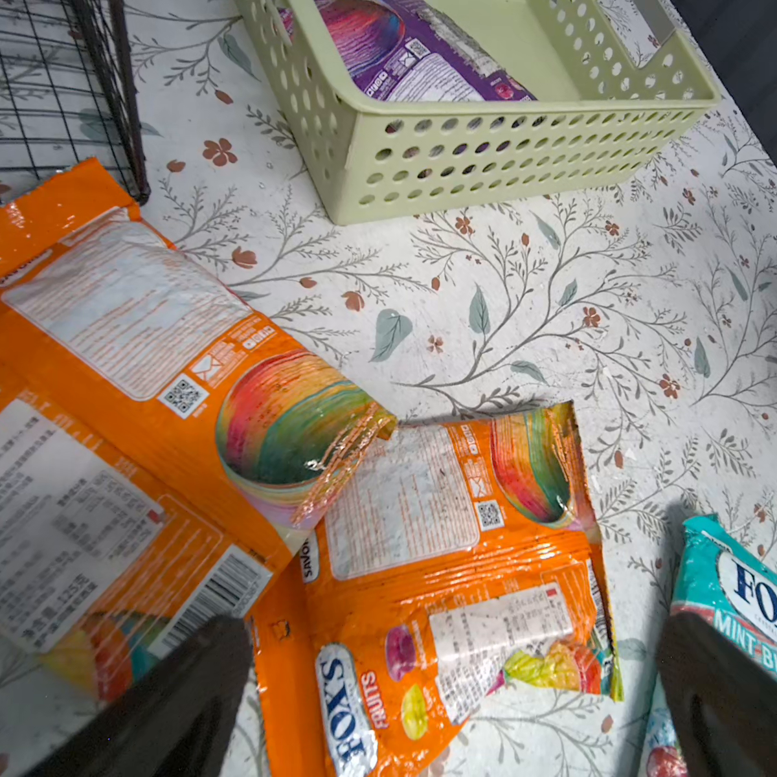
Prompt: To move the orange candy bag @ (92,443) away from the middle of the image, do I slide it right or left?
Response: left

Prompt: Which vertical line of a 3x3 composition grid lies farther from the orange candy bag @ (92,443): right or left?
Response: right

